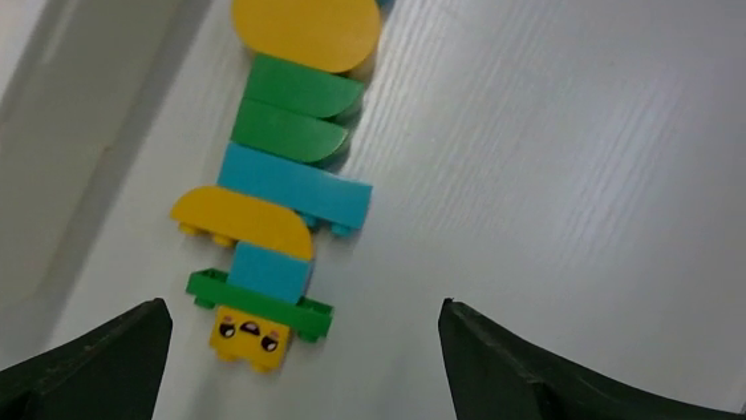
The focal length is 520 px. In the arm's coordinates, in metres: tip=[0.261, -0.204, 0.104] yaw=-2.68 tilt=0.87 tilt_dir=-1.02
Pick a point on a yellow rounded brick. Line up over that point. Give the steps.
Yellow rounded brick: at (301, 16)
Going straight down, the gripper lands at: (332, 289)
Offset right in the image ≈ -0.008 m
Offset up in the image ≈ 0.114 m
Image right, in the arm's axes = (cos(yaw), sin(yaw)) = (cos(-2.68), sin(-2.68)) = (-0.895, -0.445)
Image up, in the arm's axes = (-sin(yaw), cos(yaw)) = (0.445, -0.895)
Move = offset right × image right + offset up × image up = -0.008 × (-0.895, -0.445) + 0.114 × (0.445, -0.895) = (0.058, -0.098) m
Target = tip + move = (0.261, -0.204) + (0.058, -0.098) = (0.319, -0.302) m
Length of the move = √(0.058² + (-0.098)²) = 0.114 m
Already lined up (within 0.02 m)? 0.114 ≥ 0.02, so no
